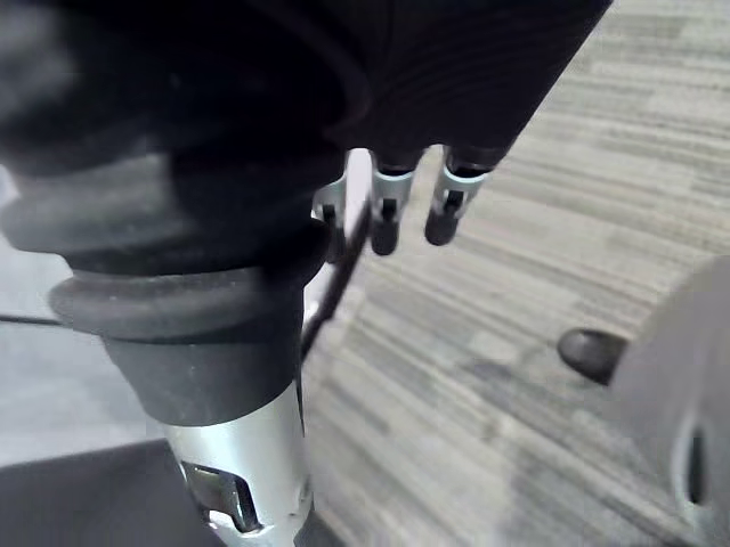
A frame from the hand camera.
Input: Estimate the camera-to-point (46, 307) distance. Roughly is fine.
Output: 39 cm
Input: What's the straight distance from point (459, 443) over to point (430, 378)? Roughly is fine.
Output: 12 cm
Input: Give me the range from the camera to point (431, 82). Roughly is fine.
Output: 7 cm
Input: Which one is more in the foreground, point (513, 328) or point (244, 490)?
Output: point (244, 490)
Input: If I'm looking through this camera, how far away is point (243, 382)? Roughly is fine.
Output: 7 cm
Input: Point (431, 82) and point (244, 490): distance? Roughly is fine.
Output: 10 cm
